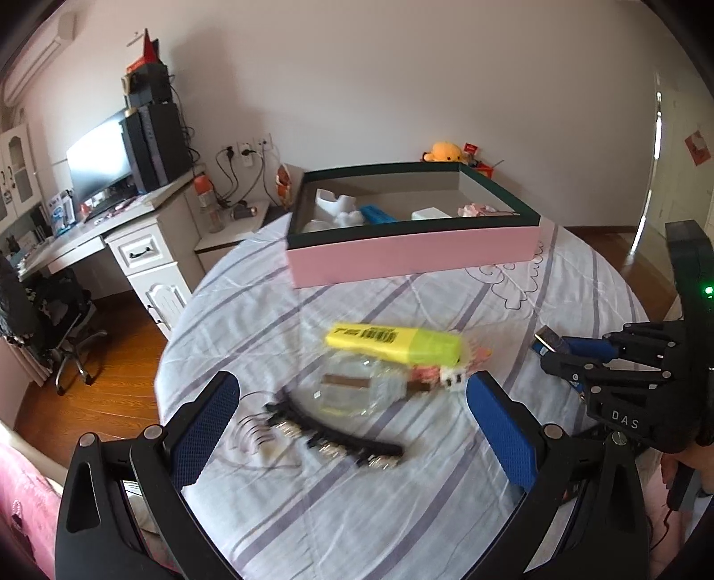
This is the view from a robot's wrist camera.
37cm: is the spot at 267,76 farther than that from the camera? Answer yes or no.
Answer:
Yes
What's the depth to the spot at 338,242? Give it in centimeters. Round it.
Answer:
25cm
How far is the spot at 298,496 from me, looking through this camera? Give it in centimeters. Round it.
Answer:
13cm
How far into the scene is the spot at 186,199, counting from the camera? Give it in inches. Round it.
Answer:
38in
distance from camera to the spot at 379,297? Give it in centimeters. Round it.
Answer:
25cm
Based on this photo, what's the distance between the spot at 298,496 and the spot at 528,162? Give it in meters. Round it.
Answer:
1.87m
